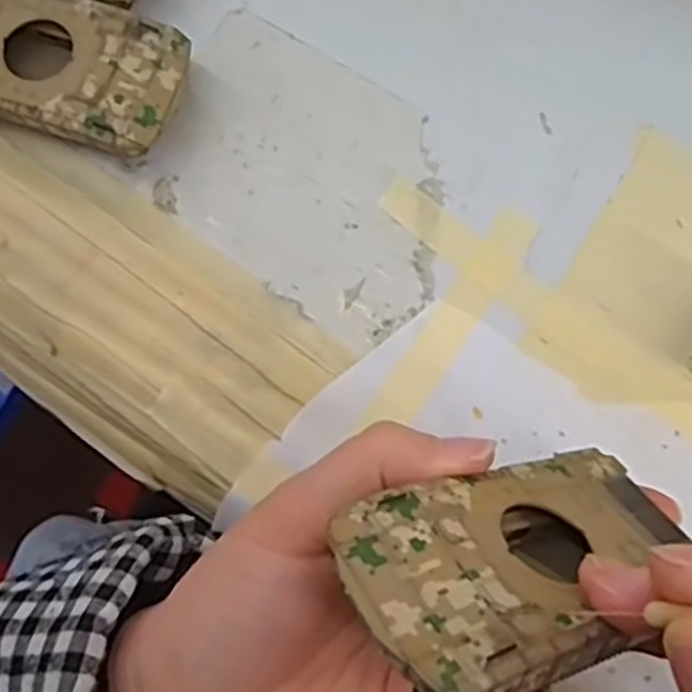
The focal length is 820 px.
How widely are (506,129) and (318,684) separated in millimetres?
200

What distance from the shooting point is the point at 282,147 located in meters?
0.307

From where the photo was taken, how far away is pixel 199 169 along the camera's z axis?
307 mm

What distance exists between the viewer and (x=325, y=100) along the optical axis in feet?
1.018

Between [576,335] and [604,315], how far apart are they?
0.041 ft

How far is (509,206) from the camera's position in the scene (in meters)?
0.297

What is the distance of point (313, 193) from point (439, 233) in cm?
4.9

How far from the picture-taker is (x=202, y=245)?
298 millimetres

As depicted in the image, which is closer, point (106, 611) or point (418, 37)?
point (106, 611)

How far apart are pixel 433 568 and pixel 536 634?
25mm

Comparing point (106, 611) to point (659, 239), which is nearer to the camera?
point (106, 611)

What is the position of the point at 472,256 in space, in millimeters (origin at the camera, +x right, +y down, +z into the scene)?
(46, -33, 293)

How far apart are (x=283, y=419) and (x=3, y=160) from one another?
14.0cm

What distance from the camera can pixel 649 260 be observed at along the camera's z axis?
29.0 cm

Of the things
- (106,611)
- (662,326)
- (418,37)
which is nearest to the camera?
(106,611)

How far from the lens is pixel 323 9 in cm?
31.9

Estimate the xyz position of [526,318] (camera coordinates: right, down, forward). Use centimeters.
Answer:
(6.5, -1.1, 28.8)

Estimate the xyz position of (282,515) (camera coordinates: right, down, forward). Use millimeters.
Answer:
(-15, 42, 213)

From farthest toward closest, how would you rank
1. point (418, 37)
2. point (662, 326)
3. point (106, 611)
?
point (418, 37) → point (662, 326) → point (106, 611)

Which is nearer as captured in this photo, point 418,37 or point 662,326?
point 662,326

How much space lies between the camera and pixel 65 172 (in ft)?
1.002

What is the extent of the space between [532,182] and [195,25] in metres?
0.144

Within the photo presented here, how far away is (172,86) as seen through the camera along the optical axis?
0.959ft
